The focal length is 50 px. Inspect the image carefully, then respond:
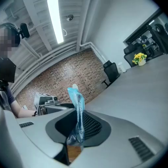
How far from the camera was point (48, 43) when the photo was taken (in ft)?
3.426

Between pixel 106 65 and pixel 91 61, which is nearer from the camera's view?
pixel 106 65

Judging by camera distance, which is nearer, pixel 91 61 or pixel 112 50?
pixel 112 50

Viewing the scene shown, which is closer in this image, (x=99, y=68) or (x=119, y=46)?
(x=119, y=46)

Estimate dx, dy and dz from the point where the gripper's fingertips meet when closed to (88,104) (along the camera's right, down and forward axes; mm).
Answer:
(71, 212, 493)

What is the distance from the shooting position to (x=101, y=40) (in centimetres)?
154.5

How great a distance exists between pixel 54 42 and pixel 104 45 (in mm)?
1976

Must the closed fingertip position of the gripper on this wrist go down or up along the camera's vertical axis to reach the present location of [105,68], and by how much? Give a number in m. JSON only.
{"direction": "up", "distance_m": 0.608}

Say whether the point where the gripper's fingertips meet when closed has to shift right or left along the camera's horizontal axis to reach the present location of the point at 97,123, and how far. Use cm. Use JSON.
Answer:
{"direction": "right", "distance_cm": 4.1}

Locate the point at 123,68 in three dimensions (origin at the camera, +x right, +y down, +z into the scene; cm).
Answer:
(70.8, -27.9, 75.0)

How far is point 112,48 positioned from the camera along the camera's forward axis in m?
1.432

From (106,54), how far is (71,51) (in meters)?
1.579

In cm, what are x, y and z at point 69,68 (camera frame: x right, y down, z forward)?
(-60.7, -67.1, 195.6)

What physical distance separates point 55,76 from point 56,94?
2.456 ft

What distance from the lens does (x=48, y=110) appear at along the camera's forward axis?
132 millimetres

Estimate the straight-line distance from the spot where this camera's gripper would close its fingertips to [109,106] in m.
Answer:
0.353

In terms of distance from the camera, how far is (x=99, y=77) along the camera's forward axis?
219.5cm

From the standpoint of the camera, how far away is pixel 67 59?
77.63 inches

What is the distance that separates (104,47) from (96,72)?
1.110 m

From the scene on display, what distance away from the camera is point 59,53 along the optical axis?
1.709m

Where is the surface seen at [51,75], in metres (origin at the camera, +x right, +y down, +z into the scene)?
(-1.326, -0.373, 1.771)

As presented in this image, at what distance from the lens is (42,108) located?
137 millimetres

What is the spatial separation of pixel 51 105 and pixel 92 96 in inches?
78.70

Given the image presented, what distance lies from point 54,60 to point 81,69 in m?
1.293

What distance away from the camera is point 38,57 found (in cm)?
122.4
